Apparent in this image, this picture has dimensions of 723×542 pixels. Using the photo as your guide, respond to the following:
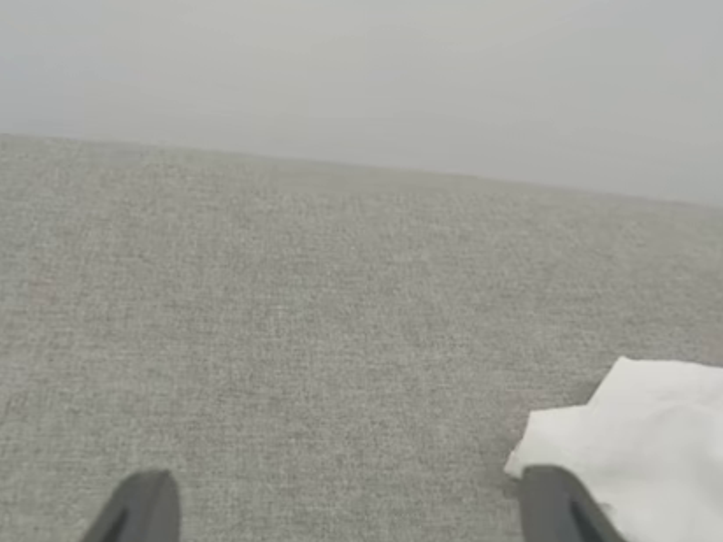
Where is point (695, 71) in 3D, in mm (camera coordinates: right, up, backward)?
(223, 132, -599)

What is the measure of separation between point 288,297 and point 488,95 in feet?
1.120

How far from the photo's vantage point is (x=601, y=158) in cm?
62.8

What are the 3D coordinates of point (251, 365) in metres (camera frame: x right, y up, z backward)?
(-0.034, -0.029, -0.262)

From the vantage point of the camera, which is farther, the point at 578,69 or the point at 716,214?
the point at 578,69

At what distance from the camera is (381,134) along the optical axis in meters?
0.599

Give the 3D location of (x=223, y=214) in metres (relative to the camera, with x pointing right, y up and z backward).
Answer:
(-0.054, 0.021, -0.346)

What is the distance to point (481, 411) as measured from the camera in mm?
257

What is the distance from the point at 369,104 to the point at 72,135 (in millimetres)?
194

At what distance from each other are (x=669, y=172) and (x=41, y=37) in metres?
0.433

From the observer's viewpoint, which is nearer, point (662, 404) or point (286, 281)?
point (662, 404)

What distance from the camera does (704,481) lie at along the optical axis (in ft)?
0.710

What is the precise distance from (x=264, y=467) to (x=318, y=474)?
0.015 metres

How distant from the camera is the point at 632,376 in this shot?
0.836 ft

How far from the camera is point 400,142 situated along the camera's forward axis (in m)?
0.605

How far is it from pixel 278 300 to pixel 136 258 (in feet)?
0.180

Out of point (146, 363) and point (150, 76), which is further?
point (150, 76)

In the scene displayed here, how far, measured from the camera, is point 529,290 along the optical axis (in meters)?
0.320

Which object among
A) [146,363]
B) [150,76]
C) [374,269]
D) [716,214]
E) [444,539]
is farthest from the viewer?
[150,76]

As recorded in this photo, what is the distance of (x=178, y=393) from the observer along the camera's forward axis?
0.815 ft

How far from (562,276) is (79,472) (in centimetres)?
19.6

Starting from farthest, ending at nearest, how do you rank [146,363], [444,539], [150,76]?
[150,76] → [146,363] → [444,539]

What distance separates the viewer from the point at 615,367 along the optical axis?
0.850 ft
